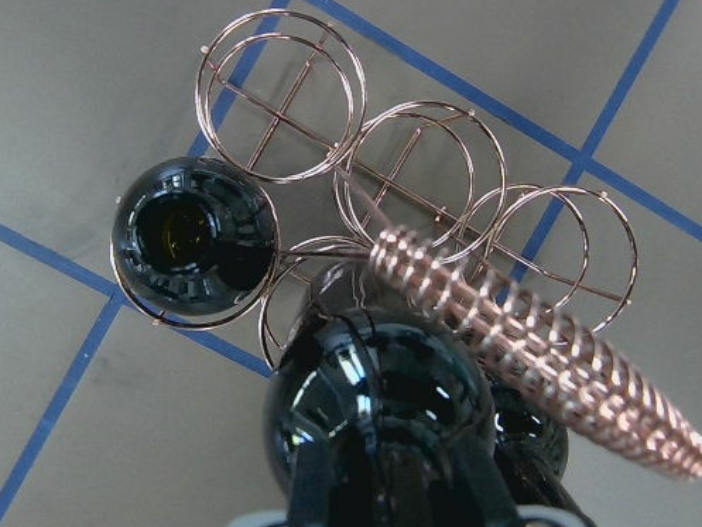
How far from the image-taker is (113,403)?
45.4 cm

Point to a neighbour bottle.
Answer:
(191,242)

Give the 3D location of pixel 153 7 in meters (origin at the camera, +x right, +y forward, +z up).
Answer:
(-0.129, 0.419, 0.167)

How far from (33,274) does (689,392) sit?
1.566ft

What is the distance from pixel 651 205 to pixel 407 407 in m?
0.370

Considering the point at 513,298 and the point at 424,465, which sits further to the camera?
the point at 513,298

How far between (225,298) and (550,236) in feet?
0.887

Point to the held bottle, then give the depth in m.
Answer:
(375,394), 0.172 m

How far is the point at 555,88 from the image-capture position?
451 millimetres

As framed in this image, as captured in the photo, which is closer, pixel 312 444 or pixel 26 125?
pixel 312 444

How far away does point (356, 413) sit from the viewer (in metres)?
0.169

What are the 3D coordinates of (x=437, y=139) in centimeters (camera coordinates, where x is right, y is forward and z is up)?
(6.0, 44.8, 8.6)

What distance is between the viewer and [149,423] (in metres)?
0.458

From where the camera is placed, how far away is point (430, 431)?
16.4cm

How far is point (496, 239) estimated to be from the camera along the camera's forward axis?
1.507 ft

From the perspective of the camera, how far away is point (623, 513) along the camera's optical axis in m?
0.501

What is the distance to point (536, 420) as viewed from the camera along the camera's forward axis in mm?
278

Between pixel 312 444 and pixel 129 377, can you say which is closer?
pixel 312 444

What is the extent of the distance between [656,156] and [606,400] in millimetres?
306
